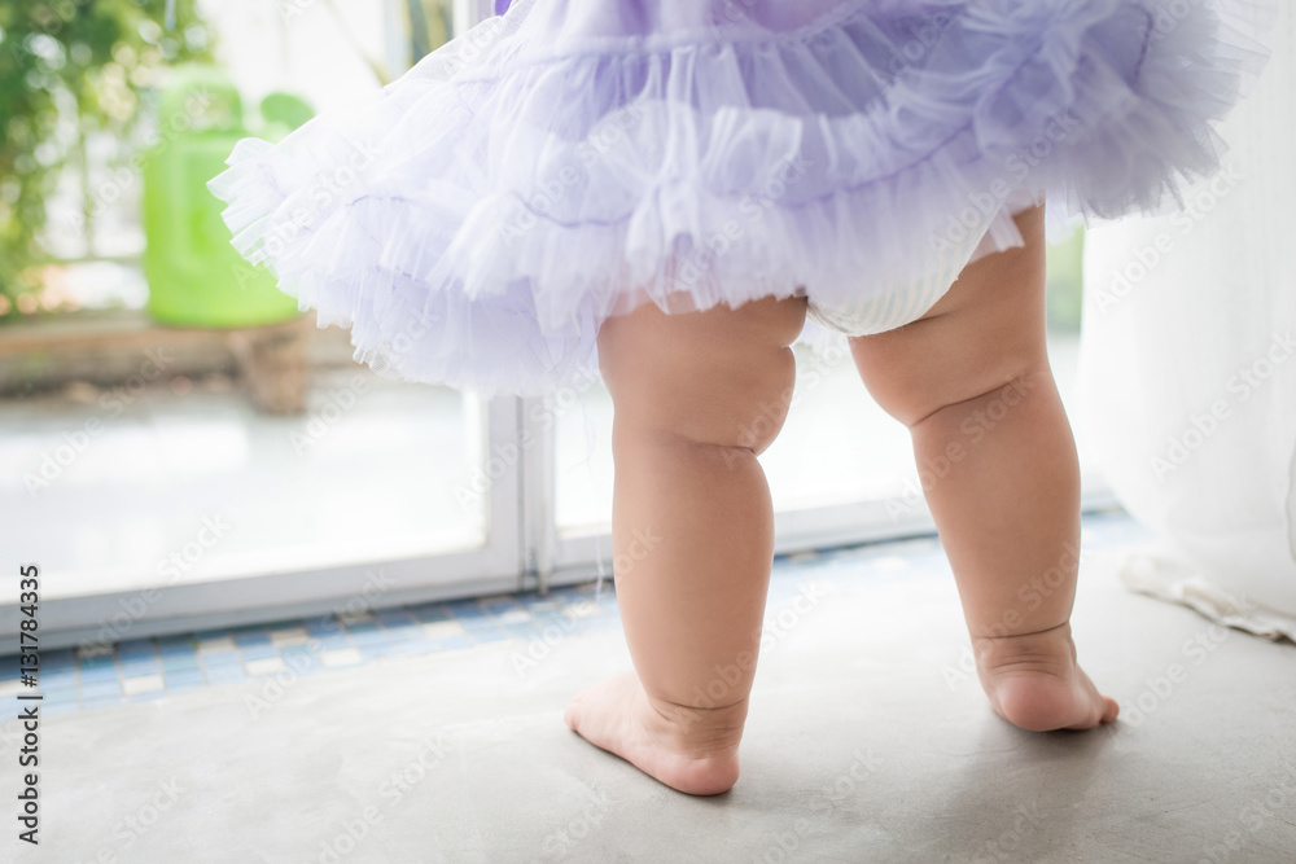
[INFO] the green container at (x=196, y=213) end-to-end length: 1 ft.
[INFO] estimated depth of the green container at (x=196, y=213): 7 ft.
